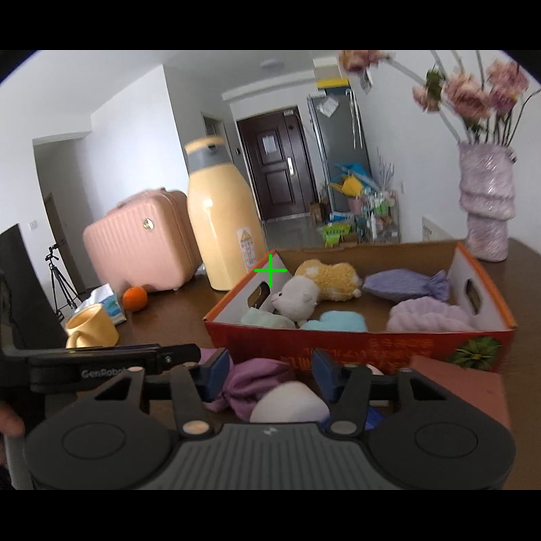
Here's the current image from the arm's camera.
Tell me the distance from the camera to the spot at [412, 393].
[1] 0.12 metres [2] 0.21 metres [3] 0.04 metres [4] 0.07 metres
[4] 0.07 metres

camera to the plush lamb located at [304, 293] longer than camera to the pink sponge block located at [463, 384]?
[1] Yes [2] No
[1] Yes

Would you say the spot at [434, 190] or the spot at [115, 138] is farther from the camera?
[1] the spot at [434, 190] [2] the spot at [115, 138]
[2] the spot at [115, 138]

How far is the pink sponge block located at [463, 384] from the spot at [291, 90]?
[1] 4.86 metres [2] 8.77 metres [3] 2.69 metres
[1] 4.86 metres

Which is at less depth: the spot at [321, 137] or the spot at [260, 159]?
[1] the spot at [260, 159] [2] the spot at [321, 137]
[2] the spot at [321, 137]

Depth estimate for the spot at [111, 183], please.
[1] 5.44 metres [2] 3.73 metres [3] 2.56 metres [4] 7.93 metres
[3] 2.56 metres

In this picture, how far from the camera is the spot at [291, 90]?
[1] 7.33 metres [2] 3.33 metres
[2] 3.33 metres

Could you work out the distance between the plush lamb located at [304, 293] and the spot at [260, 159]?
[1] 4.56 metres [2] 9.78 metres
[1] 4.56 metres

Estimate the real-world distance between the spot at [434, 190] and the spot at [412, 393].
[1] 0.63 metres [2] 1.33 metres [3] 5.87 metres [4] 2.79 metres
[2] 1.33 metres

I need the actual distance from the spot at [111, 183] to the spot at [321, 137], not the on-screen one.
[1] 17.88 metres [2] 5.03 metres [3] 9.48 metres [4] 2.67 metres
[4] 2.67 metres

